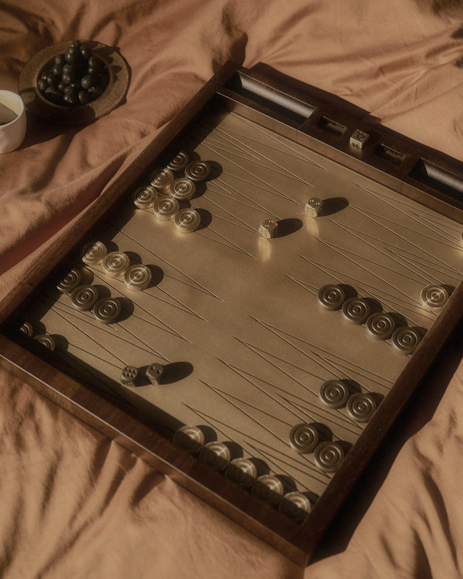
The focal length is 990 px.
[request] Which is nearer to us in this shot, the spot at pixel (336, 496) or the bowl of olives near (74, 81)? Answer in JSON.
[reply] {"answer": "spot at pixel (336, 496)"}
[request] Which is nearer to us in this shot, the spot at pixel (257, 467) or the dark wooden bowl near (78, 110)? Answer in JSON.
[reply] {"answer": "spot at pixel (257, 467)"}
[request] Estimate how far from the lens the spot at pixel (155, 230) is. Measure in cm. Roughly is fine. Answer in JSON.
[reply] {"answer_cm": 105}
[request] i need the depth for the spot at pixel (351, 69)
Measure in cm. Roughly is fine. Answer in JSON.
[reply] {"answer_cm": 115}
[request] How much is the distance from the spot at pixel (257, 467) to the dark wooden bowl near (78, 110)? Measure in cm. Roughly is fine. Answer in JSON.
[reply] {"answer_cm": 51}
